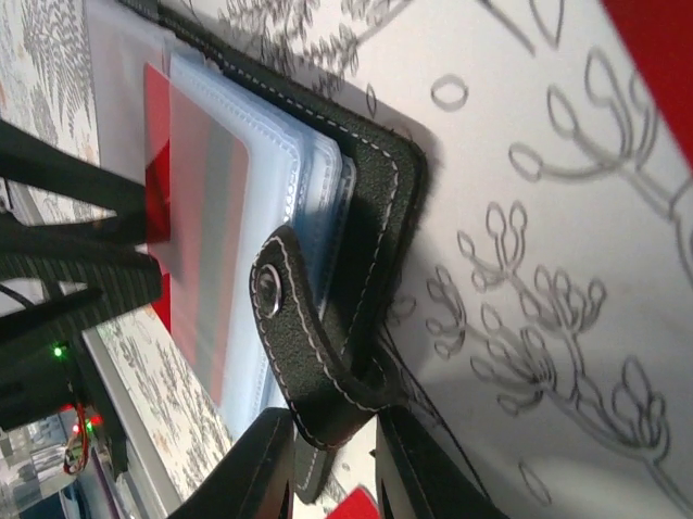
Query: Swinging the camera left or right would put the red VIP card at (197, 154) closer to the centre of view. Which is it?
Result: left
Query: Sorting the image centre and the red VIP card at (197, 154) by x descending, which comes first, the centre or the object?
Result: the centre
